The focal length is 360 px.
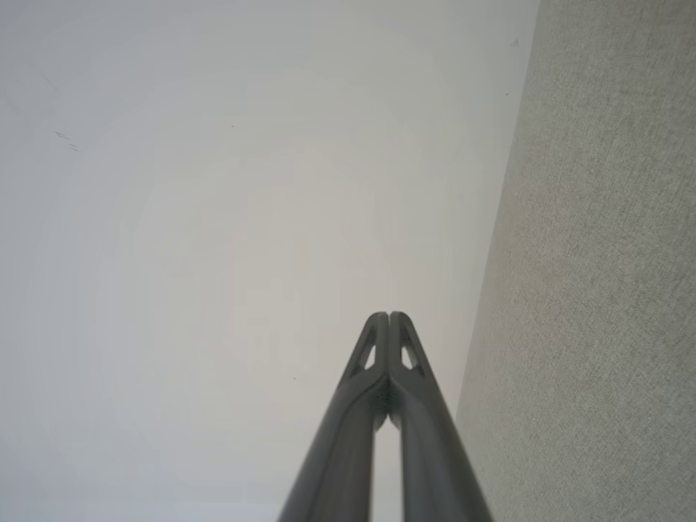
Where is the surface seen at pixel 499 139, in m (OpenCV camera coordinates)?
(0.239, -0.192, 0.542)

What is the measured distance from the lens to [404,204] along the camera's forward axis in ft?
1.941

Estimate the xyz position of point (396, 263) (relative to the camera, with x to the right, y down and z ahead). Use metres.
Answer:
(0.088, 0.004, 0.644)

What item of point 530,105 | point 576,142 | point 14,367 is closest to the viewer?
point 576,142

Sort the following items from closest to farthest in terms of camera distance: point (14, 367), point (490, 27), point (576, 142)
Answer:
1. point (576, 142)
2. point (490, 27)
3. point (14, 367)

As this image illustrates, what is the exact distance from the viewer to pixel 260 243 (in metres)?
0.611

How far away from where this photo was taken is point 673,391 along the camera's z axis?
138 mm

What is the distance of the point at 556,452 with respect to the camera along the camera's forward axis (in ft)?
0.754

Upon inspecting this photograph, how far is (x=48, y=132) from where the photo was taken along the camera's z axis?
0.538 meters

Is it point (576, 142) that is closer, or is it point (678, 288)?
point (678, 288)

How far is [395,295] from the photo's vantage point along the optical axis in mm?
675

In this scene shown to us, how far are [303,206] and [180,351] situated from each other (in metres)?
0.360

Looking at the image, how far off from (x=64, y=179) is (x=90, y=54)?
0.185 meters

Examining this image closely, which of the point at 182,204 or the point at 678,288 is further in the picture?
the point at 182,204

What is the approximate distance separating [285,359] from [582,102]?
625 mm

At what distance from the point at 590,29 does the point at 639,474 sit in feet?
0.819

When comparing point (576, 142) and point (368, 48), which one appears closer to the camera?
point (576, 142)

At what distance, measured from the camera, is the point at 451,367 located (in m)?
0.749

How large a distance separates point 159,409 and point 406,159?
69.5 centimetres

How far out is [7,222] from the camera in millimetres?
588

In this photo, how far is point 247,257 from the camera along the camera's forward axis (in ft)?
2.027

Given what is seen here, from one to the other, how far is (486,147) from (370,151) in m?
0.186

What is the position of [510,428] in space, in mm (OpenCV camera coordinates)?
(146, 150, 308)
